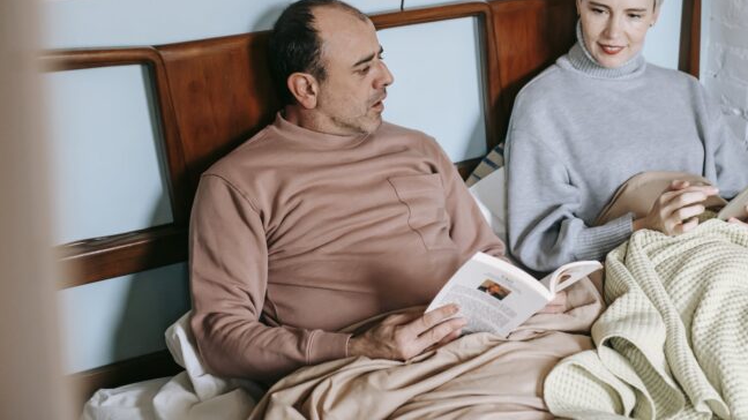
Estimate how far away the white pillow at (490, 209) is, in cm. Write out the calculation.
Edge pixels: (503, 167), (503, 243)
Physical size ~ 17.2 cm
Apparent size = 243 - 167 = 76 px
Focal length ~ 940 px
Distance = focal length * physical size / apparent size = 940 * 17.2 / 76 = 212.7 cm
